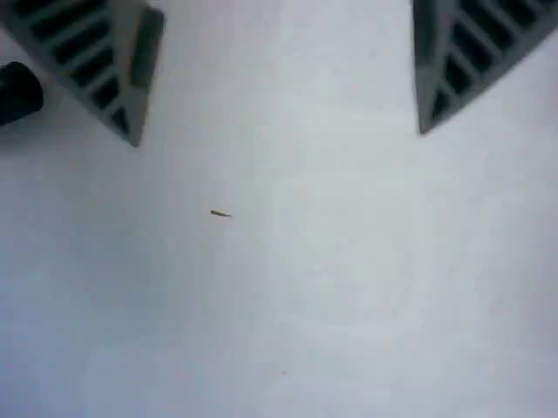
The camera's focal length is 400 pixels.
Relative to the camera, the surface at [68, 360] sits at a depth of 23 centimetres.
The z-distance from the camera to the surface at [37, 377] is 23 centimetres.
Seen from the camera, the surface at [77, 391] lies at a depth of 23 centimetres.
